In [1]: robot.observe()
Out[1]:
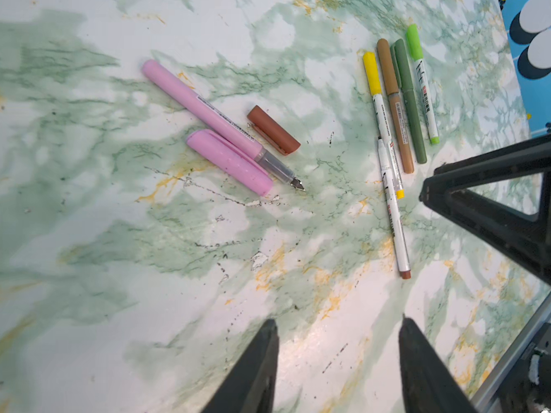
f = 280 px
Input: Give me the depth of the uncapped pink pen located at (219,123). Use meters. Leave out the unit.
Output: 0.187
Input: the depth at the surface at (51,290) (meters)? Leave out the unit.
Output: 0.159
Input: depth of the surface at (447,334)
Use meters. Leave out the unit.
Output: 0.280
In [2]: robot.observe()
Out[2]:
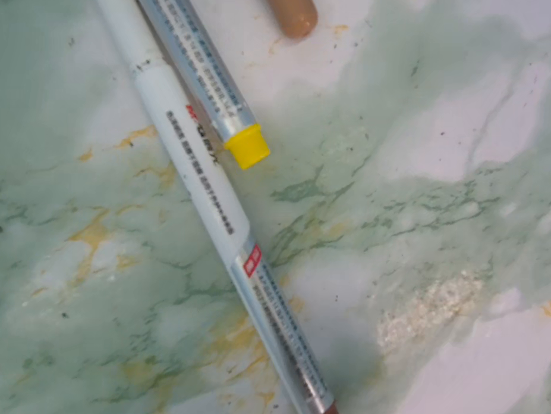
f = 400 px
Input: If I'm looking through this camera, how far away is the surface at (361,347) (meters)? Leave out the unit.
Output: 0.115
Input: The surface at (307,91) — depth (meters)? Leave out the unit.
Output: 0.110
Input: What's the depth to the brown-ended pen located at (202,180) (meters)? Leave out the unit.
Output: 0.105
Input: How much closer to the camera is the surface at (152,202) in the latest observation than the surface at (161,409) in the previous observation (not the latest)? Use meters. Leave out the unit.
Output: 0.061
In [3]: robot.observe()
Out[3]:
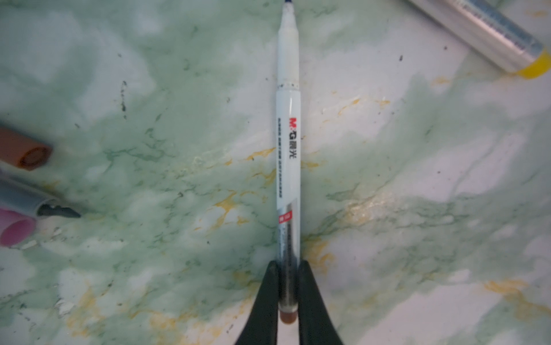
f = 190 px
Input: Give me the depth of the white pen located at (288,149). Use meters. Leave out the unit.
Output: 0.080
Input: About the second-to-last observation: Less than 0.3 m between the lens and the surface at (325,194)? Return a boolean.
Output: true
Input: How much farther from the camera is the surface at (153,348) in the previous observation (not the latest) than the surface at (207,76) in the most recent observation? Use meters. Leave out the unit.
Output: 0.033
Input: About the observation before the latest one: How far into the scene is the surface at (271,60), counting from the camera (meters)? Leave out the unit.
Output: 0.109
